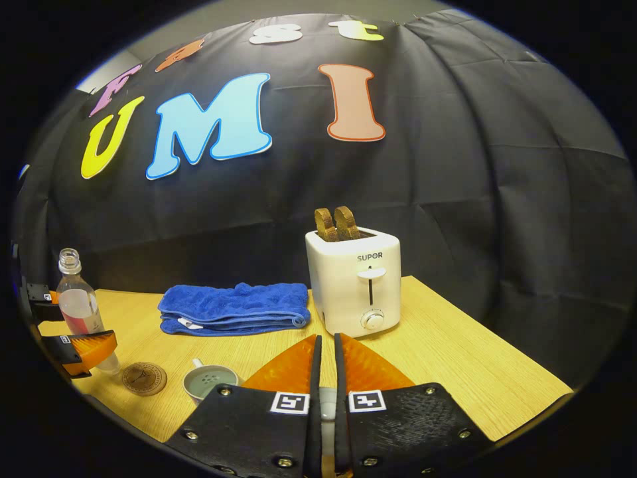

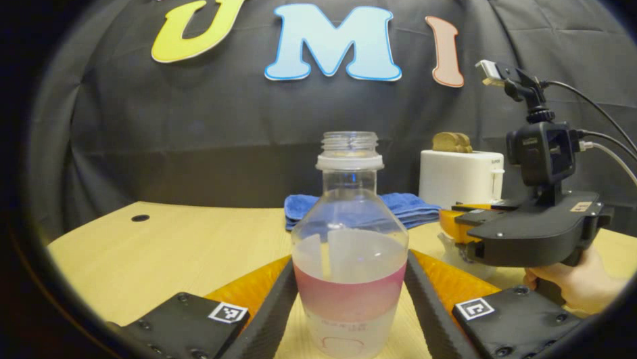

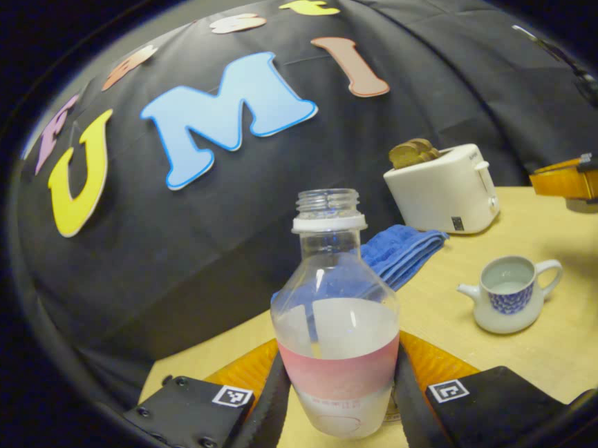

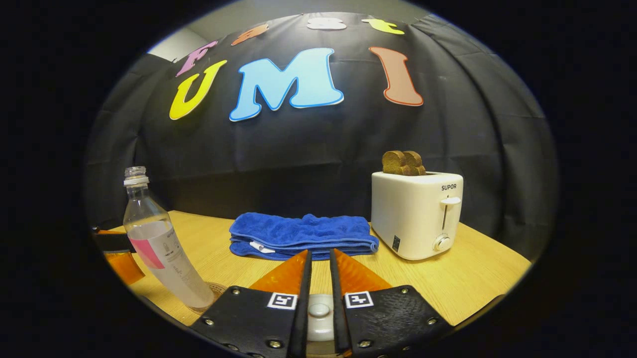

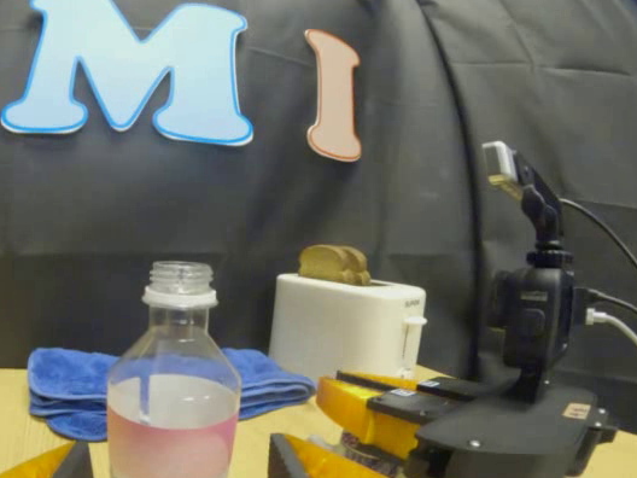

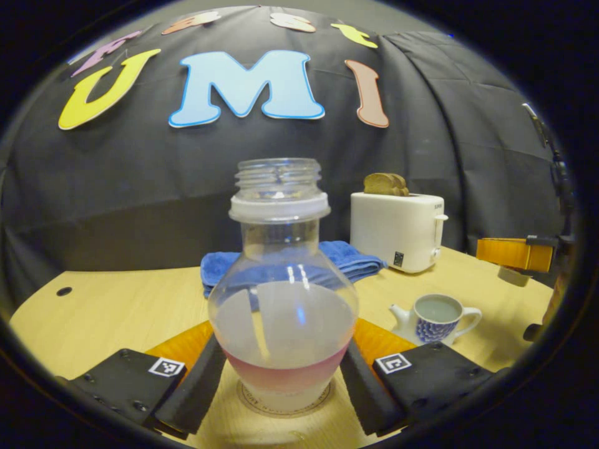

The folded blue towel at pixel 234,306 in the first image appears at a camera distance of 38.1 cm.
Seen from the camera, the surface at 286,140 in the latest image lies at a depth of 42.0 cm.
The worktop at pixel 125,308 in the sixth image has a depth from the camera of 22.5 cm.
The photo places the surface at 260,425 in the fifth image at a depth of 38.8 cm.
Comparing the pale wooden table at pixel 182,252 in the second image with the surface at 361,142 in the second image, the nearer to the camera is the surface at 361,142 in the second image.
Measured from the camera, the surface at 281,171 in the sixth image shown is 7.2 cm away.
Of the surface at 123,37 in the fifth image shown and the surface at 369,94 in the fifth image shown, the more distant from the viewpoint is the surface at 369,94 in the fifth image shown.
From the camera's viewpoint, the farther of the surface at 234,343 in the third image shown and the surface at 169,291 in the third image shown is the surface at 169,291 in the third image shown.
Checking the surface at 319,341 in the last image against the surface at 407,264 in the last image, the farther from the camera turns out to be the surface at 407,264 in the last image.
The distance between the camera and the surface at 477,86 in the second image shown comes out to 52.5 cm.
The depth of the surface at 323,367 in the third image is 7.1 cm.
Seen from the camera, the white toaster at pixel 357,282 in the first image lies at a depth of 26.9 cm.
